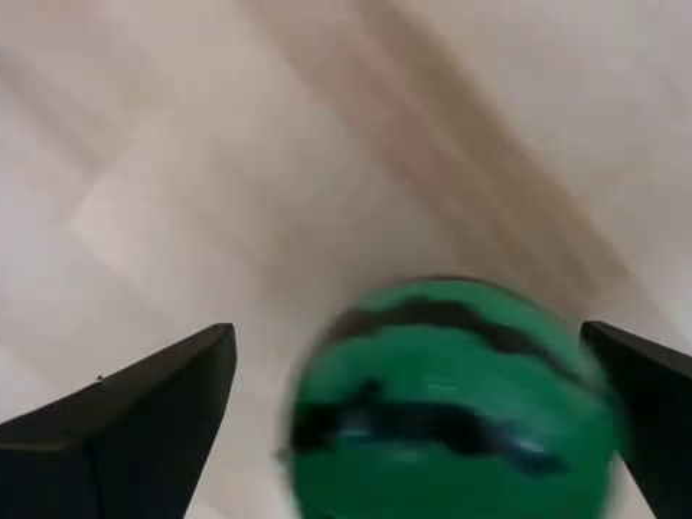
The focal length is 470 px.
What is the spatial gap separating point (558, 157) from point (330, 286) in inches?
2.31

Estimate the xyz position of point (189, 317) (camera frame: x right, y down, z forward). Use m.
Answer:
(-0.041, 0.015, 0.124)

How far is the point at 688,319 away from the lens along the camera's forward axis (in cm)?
10.5

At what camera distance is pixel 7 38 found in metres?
0.102

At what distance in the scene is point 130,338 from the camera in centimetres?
12.9

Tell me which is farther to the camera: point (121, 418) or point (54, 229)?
point (54, 229)

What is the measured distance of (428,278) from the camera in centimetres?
10.0

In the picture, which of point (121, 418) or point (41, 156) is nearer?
point (121, 418)

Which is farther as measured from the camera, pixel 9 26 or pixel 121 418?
pixel 9 26

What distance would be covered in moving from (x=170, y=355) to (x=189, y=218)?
1.51 inches

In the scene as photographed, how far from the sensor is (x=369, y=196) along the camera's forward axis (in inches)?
4.13

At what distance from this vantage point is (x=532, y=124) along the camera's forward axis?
3.71 inches

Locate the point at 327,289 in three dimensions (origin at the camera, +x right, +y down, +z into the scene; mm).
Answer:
(-4, 7, 115)

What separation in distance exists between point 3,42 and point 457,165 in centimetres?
10.2

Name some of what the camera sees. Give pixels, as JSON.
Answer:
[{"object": "green striped watermelon ball", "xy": [453, 397]}]

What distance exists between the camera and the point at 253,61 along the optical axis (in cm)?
9.7

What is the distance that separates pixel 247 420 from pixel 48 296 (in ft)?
0.209

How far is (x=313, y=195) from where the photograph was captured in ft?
0.349
